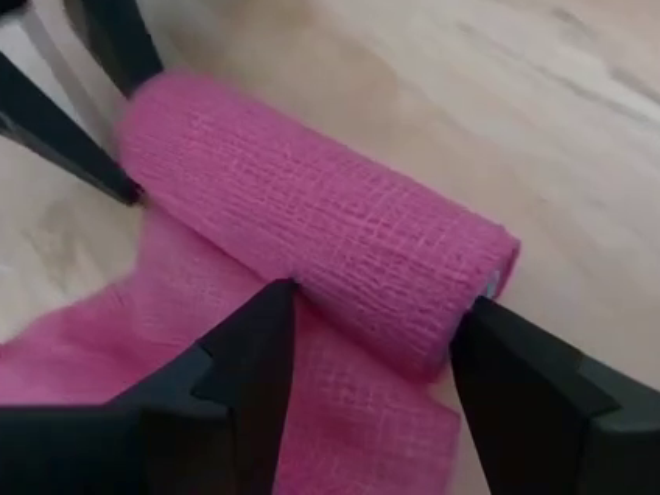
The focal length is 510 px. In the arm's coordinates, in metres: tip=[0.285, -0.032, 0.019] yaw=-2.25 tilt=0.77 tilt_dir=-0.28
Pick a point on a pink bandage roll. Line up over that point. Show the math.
Pink bandage roll: at (316, 215)
Going straight down, the gripper lands at: (376, 302)
Offset right in the image ≈ -0.009 m
Offset up in the image ≈ 0.018 m
Image right, in the arm's axes = (cos(yaw), sin(yaw)) = (cos(-2.25), sin(-2.25)) = (-0.628, -0.778)
Image up, in the arm's axes = (-sin(yaw), cos(yaw)) = (0.778, -0.628)
Move = offset right * image right + offset up * image up = -0.009 * (-0.628, -0.778) + 0.018 * (0.778, -0.628) = (0.020, -0.004) m
Target = tip + move = (0.285, -0.032) + (0.020, -0.004) = (0.305, -0.036) m
Distance to move = sqrt(0.020^2 + (-0.004)^2) = 0.02040 m
Lined up before the move (within 0.02 m)? 0.02040 >= 0.02, so no
